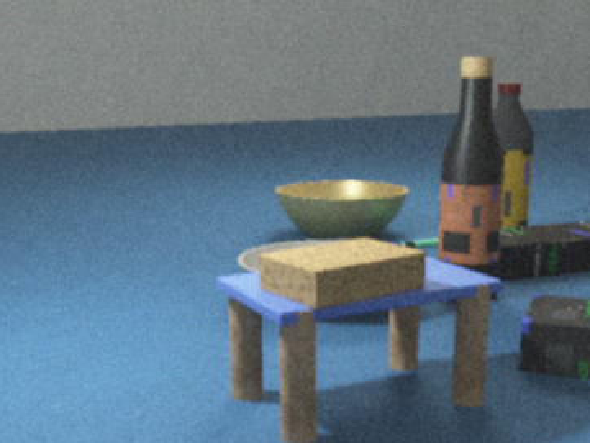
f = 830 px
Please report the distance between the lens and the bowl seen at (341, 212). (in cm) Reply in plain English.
The estimated depth of the bowl seen at (341, 212) from the camera is 106.5cm.
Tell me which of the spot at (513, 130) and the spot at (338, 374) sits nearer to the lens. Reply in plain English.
Out of the spot at (513, 130) and the spot at (338, 374), closest to the camera is the spot at (338, 374).
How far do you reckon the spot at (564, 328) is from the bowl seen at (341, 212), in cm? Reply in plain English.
Between the spot at (564, 328) and the bowl seen at (341, 212), the distance is 49.3cm.
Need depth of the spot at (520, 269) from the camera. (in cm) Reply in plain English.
The z-distance from the camera to the spot at (520, 269) is 89.9cm.
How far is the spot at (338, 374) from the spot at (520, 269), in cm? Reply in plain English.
The distance separating the spot at (338, 374) and the spot at (520, 269) is roughly 36.1cm.
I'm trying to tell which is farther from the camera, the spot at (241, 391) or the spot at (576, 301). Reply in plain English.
As for the spot at (241, 391) and the spot at (576, 301), the farther away is the spot at (576, 301).
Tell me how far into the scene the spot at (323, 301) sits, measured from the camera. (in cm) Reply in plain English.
The distance from the camera to the spot at (323, 301) is 48.1cm.
